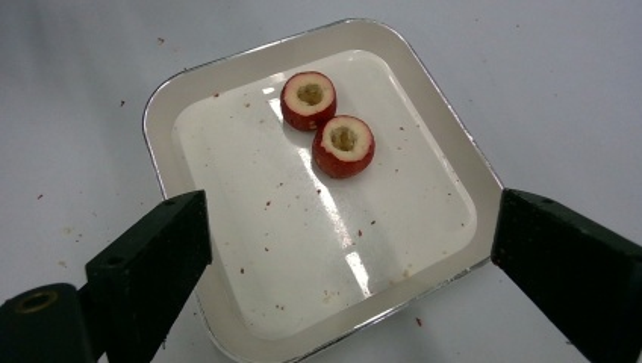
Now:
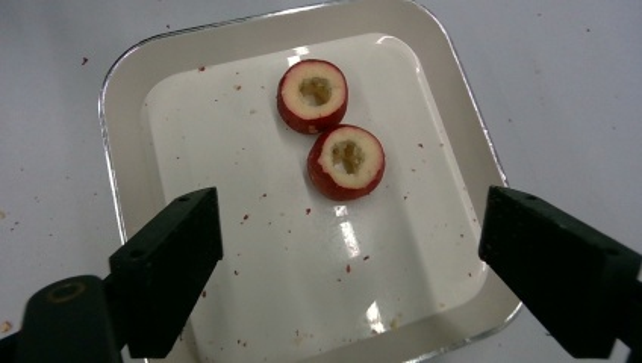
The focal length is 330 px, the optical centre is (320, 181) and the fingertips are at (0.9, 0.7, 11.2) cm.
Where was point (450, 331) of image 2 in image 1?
[453, 268]
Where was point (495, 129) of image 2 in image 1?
[458, 104]
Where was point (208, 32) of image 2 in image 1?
[219, 65]
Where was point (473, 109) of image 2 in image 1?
[436, 91]
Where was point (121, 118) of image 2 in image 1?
[159, 140]
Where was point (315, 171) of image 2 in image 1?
[320, 154]
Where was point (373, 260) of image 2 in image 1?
[379, 224]
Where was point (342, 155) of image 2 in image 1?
[339, 142]
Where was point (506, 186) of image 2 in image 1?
[474, 145]
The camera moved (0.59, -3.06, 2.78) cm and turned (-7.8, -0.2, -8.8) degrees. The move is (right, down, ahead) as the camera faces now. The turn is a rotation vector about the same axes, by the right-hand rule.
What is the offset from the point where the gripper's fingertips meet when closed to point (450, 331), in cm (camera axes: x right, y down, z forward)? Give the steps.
In image 1: (453, 268)
Lens distortion: small
With the camera's turn undone = (453, 268) rotated by (7.8, 0.2, 8.8) degrees = (439, 240)
Disparity in y = 240 - 331 = -91 px
Pixels from centre = 240 - 181 = 59 px
Depth = (focal length · move down - pixels from centre · move ahead) / disparity = (330 · (-3.06) - 59 · 2.78) / (-91) = (-1009.8 - 164.02) / (-91) = -1173.82 / (-91) = 12.9 cm
Right of the camera = (x - centre x) · depth / focal length = (450 - 320) · 12.9 / 330 = 5.1 cm
Down from the camera = (y - centre y) · depth / focal length = (331 - 181) · 12.9 / 330 = 5.9 cm
Offset = (right, down, depth) - fingertips = (5.1, 5.9, 12.9) - (0.9, 0.7, 11.2) = (4.2, 5.2, 1.7) cm
Would the fingertips close on that exact spot? no
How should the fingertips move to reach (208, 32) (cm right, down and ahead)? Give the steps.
In image 1: (219, 65)
Lens distortion: small
With the camera's turn undone = (219, 65) rotated by (7.8, 0.2, 8.8) degrees = (238, -3)
Disparity in y = -3 - 32 = -35 px
Pixels from centre = -3 - 181 = -184 px
Depth = (focal length · move down - pixels from centre · move ahead) / disparity = (330 · (-3.06) - (-184) · 2.78) / (-35) = (-1009.8 - (-511.52)) / (-35) = -498.28 / (-35) = 14.2 cm
Right of the camera = (x - centre x) · depth / focal length = (208 - 320) · 14.2 / 330 = -4.8 cm
Down from the camera = (y - centre y) · depth / focal length = (32 - 181) · 14.2 / 330 = -6.4 cm
Offset = (right, down, depth) - fingertips = (-4.8, -6.4, 14.2) - (0.9, 0.7, 11.2) = (-5.7, -7.1, 3.0) cm
Would the fingertips close on that exact spot? no
